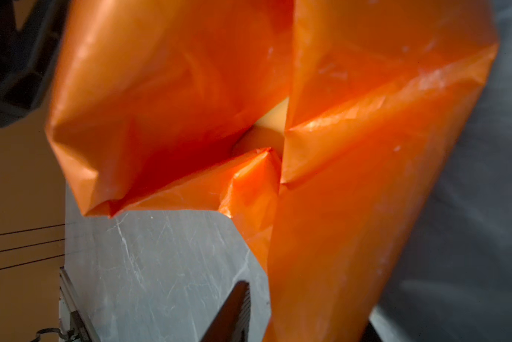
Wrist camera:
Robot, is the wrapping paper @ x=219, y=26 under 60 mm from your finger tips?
no

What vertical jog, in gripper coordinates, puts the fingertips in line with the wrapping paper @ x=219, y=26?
86 mm up

